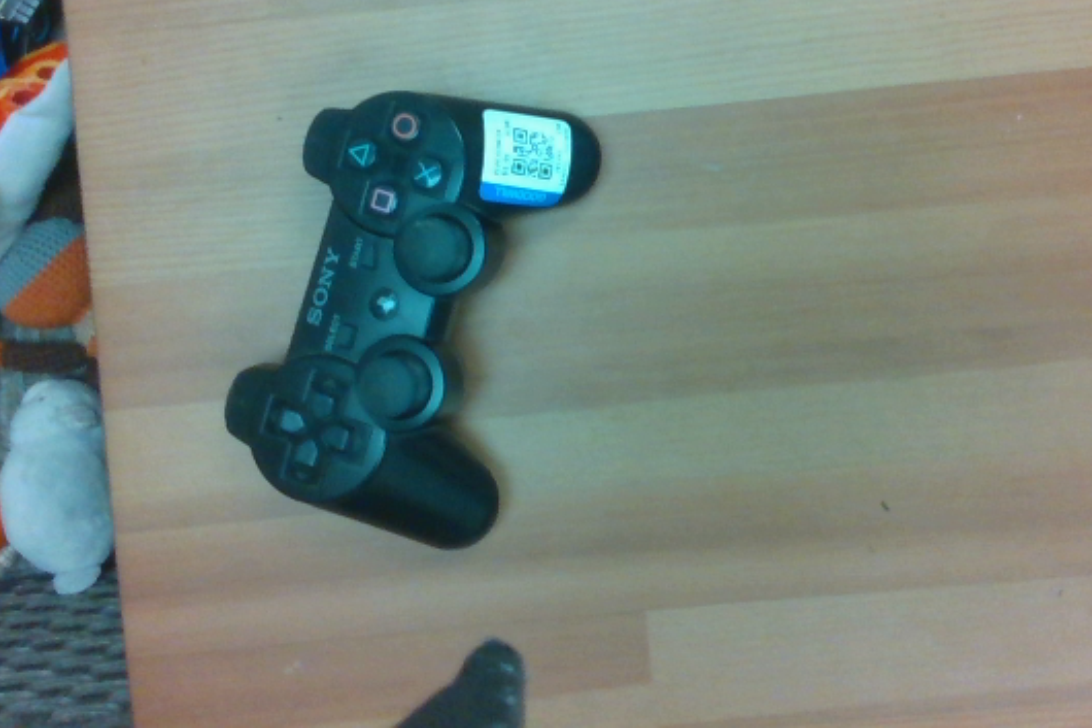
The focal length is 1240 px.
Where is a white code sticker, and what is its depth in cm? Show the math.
Pixel: (526, 149)
Endpoints: (520, 202), (528, 116)
Apparent size = √((528 − 520)² + (202 − 116)²) = 86 px
True size ≈ 2.9 cm
Distance = focal length × true size / apparent size = 1240 × 2.9 / 86 = 41.8 cm
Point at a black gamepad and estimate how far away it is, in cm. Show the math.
Pixel: (338, 423)
Endpoints: (345, 514), (467, 99)
Apparent size = √((467 − 345)² + (514 − 99)²) = 433 px
True size ≈ 14.0 cm
Distance = focal length × true size / apparent size = 1240 × 14.0 / 433 = 40.1 cm
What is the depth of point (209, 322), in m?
0.457
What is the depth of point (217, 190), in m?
0.458
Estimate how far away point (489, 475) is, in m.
0.443
